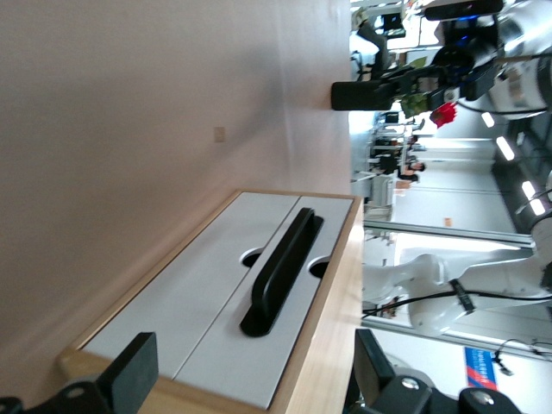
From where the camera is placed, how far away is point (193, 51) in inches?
16.77

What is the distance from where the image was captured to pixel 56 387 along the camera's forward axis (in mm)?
290

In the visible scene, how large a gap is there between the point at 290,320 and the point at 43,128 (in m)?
0.257

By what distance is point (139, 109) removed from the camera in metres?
0.352

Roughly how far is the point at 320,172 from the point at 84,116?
0.850 meters

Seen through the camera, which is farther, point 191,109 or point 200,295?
point 191,109

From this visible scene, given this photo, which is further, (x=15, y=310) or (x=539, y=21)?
(x=539, y=21)

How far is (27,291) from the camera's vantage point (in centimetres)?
26.1

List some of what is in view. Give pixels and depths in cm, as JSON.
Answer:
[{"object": "top drawer", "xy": [285, 311], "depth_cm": 30.5}, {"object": "cabinet", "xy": [333, 285], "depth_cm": 33.6}]

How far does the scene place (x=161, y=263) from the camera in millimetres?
399

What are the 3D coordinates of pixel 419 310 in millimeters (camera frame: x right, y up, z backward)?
(358, -255, -844)

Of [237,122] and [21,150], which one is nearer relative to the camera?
[21,150]

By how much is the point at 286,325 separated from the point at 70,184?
0.225m

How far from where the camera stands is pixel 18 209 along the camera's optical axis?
251mm

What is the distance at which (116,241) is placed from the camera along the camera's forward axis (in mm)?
339

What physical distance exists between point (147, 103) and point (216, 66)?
15.6cm

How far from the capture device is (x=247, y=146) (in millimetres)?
587

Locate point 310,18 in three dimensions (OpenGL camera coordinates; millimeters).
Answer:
(83, 497, -858)
